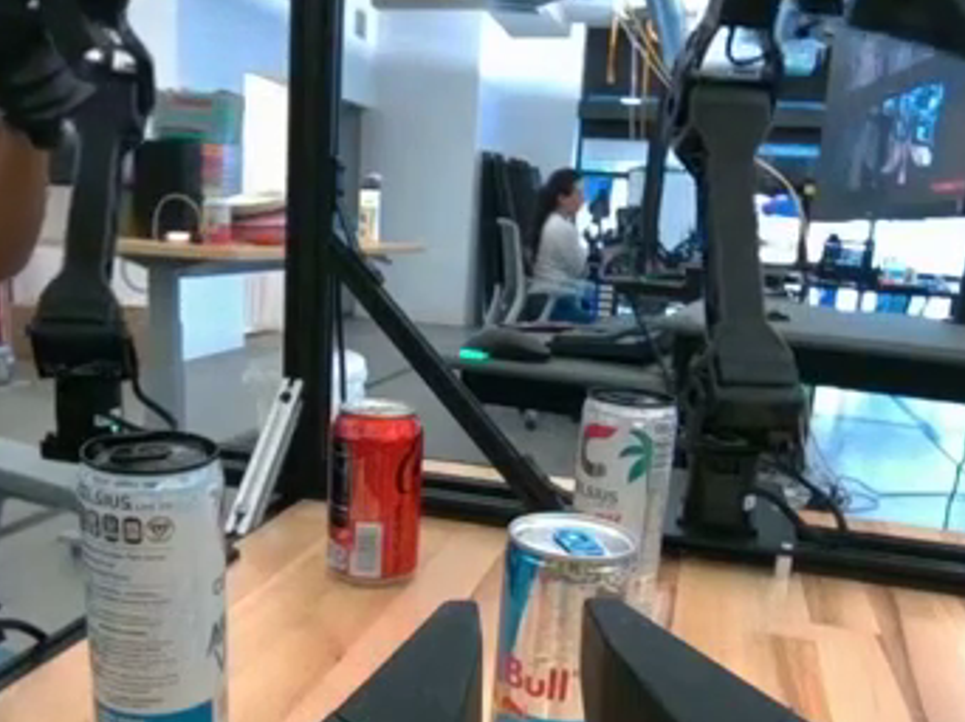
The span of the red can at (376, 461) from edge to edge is 6 cm.
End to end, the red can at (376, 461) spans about 12 cm.
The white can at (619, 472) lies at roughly 54 cm from the camera.
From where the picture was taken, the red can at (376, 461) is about 60 cm away.
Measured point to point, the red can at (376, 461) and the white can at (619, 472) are 16 cm apart.
